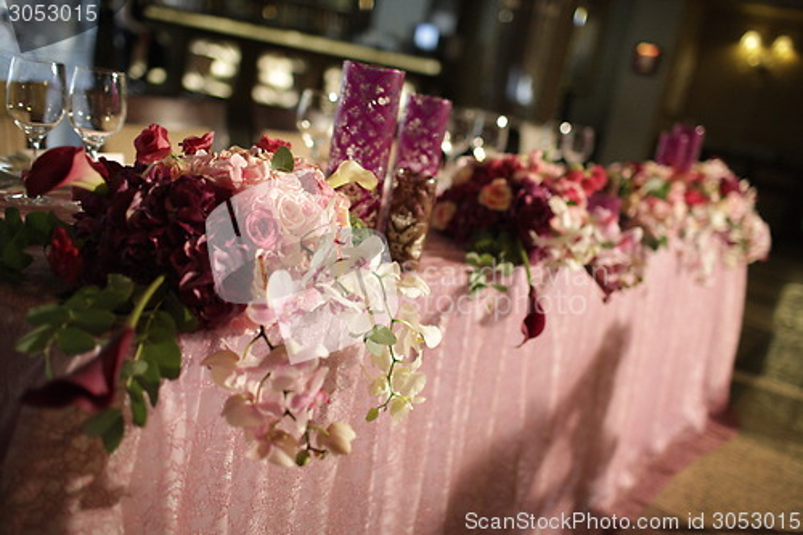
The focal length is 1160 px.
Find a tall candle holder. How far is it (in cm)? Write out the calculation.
Location: (415, 177)
Edges: (400, 262), (429, 97)
Apparent size = sqrt((429 - 400)**2 + (262 - 97)**2) = 168 px
True size ~ 25.4 cm
Distance = focal length * true size / apparent size = 1160 * 25.4 / 168 = 175.4 cm
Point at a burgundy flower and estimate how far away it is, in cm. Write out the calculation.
Location: (87, 379)
Edges: (32, 405), (132, 341)
Apparent size = sqrt((132 - 32)**2 + (405 - 341)**2) = 119 px
True size ~ 12.6 cm
Distance = focal length * true size / apparent size = 1160 * 12.6 / 119 = 122.8 cm
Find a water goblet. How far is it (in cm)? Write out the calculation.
Location: (34, 106)
Edges: (31, 203), (36, 60)
Apparent size = sqrt((36 - 31)**2 + (203 - 60)**2) = 143 px
True size ~ 21.1 cm
Distance = focal length * true size / apparent size = 1160 * 21.1 / 143 = 171.2 cm
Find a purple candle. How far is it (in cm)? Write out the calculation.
Location: (366, 127)
Edges: (360, 217), (370, 65)
Apparent size = sqrt((370 - 360)**2 + (217 - 65)**2) = 152 px
True size ~ 23.1 cm
Distance = focal length * true size / apparent size = 1160 * 23.1 / 152 = 176.3 cm
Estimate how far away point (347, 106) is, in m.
1.76
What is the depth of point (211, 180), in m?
1.39
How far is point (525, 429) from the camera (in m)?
2.13
